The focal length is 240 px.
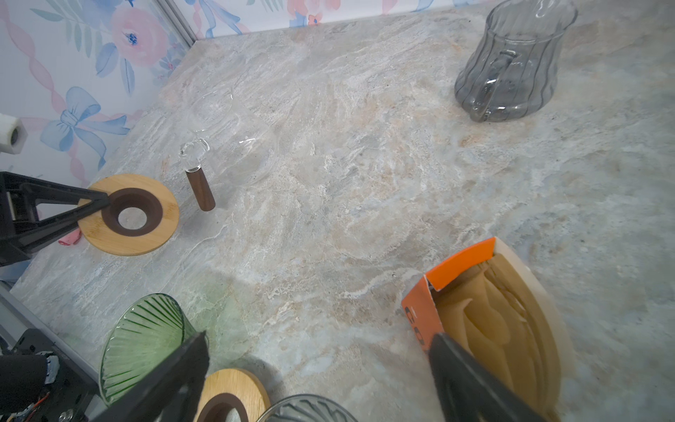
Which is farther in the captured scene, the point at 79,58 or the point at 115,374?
the point at 79,58

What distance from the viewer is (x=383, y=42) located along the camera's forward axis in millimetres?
449

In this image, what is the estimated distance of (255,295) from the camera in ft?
1.00

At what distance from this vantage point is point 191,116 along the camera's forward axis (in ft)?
1.74

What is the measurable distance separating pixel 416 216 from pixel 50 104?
2.501 feet

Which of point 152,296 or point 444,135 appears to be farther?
point 444,135

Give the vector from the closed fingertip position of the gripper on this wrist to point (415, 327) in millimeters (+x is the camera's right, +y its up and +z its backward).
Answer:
(91, -54, -129)

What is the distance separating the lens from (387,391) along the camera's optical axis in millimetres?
225

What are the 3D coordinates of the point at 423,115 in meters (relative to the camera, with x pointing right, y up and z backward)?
(0.155, 0.132, -0.350)

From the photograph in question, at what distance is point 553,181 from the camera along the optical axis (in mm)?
262

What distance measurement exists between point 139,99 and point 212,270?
60.0 cm

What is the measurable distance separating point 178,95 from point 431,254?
0.65 metres

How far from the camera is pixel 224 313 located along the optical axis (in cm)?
30.6

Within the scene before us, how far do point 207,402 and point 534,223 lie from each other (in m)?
0.32

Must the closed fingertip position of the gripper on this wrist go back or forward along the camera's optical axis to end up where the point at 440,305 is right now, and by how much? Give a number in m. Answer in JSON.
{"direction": "forward", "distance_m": 0.059}

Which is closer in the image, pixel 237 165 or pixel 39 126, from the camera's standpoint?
pixel 237 165

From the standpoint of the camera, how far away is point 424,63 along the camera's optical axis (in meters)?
0.39

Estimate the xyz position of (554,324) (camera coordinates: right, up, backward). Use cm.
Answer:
(14.4, -6.5, -14.4)

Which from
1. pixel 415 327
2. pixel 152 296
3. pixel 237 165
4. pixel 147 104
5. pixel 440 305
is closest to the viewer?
pixel 440 305

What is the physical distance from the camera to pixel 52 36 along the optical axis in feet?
1.63

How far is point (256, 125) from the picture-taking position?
1.481ft

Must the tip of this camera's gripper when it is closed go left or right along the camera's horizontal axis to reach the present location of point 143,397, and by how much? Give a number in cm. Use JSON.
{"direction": "left", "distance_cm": 4.2}

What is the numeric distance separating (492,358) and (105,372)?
1.107 feet

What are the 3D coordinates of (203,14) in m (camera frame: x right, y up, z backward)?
(-0.327, 0.517, -0.667)

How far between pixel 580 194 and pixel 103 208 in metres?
0.53

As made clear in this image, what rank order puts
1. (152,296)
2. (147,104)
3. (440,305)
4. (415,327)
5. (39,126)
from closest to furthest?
(440,305) < (415,327) < (152,296) < (39,126) < (147,104)

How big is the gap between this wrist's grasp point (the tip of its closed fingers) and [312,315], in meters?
0.19
